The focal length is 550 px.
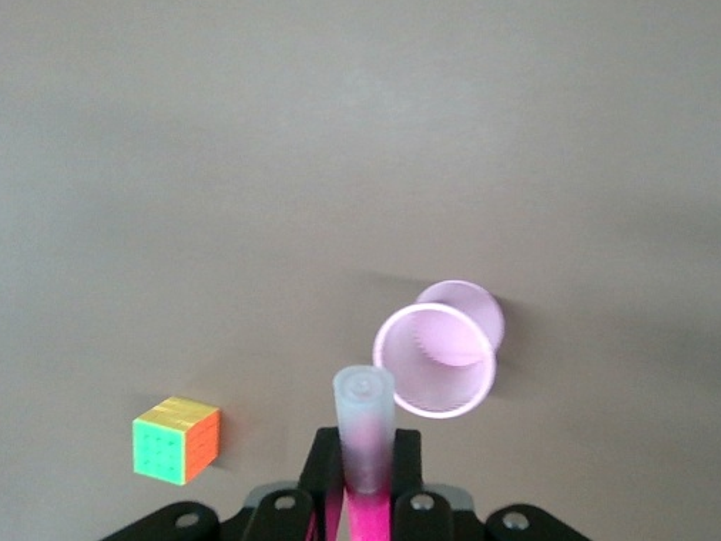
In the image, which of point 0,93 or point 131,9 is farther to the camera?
point 0,93

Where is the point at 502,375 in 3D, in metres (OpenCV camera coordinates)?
(0.127, 0.094, 0.485)

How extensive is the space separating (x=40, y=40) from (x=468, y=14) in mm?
436

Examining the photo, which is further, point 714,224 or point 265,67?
point 265,67

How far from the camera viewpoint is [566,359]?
462mm

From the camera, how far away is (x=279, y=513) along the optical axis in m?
0.117

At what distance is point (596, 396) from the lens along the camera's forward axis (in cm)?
45.9

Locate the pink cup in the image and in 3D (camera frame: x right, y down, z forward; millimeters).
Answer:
[436, 353], at (69, 76, 496)

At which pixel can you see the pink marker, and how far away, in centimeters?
(366, 430), 14.3 centimeters

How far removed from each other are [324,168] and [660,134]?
0.280 meters

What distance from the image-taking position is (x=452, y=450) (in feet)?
1.691

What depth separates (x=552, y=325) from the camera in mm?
461

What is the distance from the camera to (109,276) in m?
0.613

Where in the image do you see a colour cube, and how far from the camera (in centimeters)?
(175,440), 54.9 centimeters

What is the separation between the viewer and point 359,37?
47.1 centimetres

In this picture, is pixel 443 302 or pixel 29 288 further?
pixel 29 288

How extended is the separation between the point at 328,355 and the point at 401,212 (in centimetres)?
15.8

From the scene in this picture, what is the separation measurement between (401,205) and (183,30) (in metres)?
0.264

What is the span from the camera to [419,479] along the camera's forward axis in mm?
129

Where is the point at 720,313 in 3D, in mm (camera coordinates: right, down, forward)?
(284, 34, 414)
